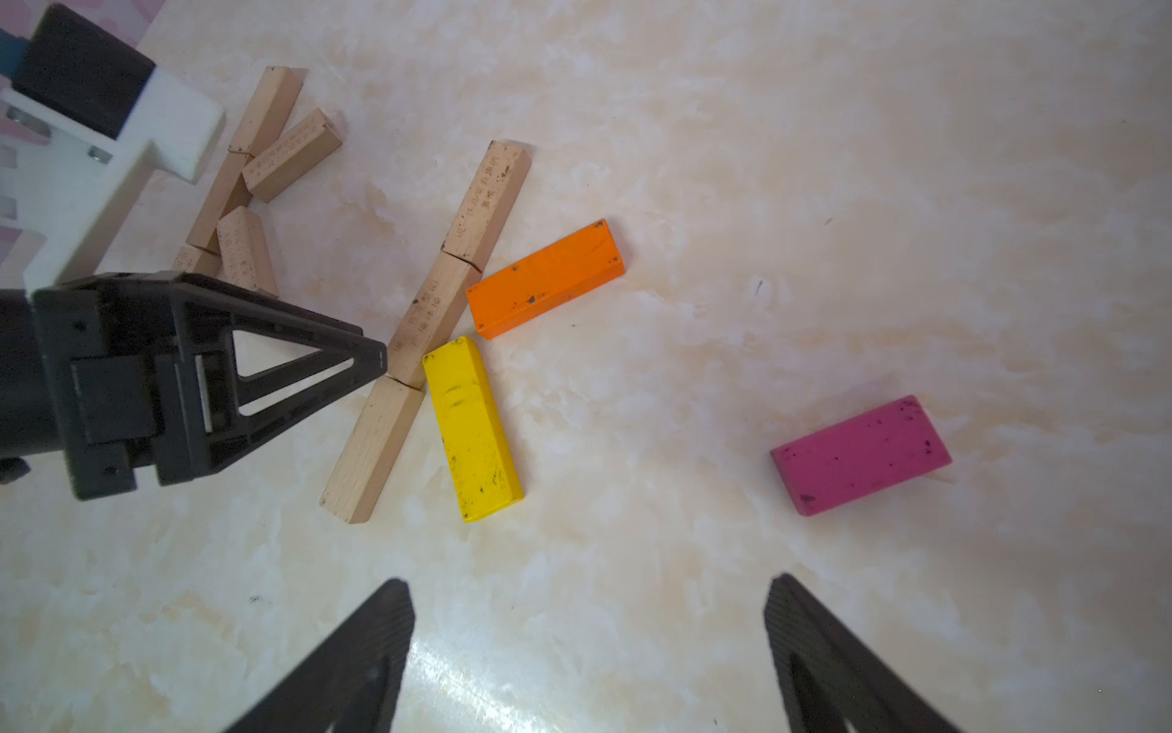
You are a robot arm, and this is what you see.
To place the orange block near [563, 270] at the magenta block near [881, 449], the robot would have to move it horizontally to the right in the image.
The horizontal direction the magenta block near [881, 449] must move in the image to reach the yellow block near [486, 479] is left.
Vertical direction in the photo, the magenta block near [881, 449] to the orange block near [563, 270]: up.
